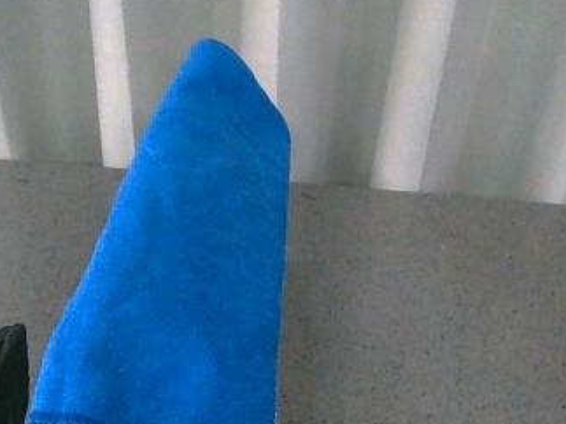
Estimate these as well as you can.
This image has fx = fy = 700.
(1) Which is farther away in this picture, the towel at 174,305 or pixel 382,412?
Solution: pixel 382,412
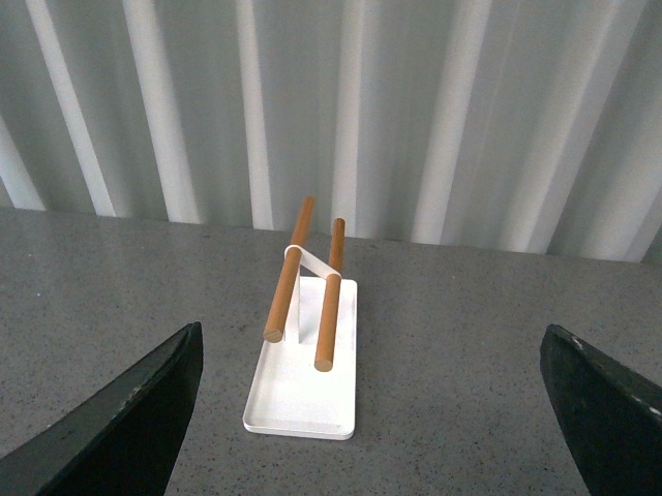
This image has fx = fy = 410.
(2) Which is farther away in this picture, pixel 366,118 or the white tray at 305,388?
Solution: pixel 366,118
